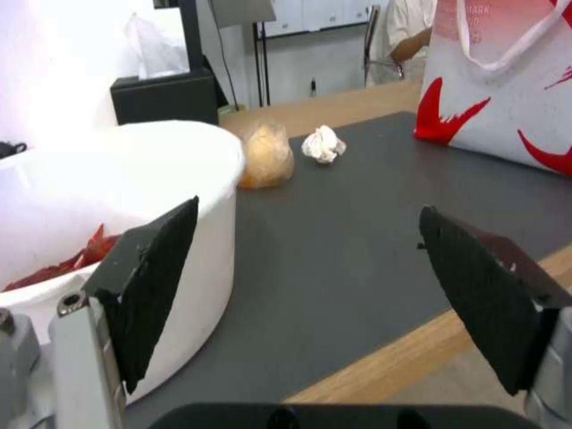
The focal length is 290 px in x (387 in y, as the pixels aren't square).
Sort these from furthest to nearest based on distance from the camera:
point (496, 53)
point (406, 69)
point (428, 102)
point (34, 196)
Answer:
point (406, 69), point (428, 102), point (496, 53), point (34, 196)

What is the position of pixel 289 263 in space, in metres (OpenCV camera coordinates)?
(0.004, 0.034, 0.283)

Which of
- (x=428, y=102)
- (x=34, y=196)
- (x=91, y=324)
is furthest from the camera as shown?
(x=428, y=102)

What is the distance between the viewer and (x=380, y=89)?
86.2 centimetres

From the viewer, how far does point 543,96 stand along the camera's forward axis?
1.106 ft

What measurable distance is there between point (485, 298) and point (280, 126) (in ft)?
1.110

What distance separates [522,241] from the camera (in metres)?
0.281

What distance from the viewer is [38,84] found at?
61.9 centimetres

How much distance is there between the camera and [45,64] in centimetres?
61.3

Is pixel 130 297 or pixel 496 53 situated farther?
pixel 496 53

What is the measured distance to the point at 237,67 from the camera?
3.112 metres

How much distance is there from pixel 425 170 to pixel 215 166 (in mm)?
304

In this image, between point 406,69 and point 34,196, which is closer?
point 34,196

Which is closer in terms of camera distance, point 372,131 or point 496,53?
point 496,53

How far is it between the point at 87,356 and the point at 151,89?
0.605 meters

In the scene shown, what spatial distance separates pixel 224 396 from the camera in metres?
0.187

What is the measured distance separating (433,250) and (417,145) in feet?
1.388

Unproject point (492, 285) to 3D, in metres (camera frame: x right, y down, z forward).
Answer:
(0.062, 0.015, 0.085)

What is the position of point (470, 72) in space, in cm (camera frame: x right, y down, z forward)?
(25.1, -14.6, 38.8)

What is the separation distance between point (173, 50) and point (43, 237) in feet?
1.453

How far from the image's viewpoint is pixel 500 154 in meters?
0.408

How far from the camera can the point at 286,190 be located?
1.298 ft

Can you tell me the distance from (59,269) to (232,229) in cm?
17.4
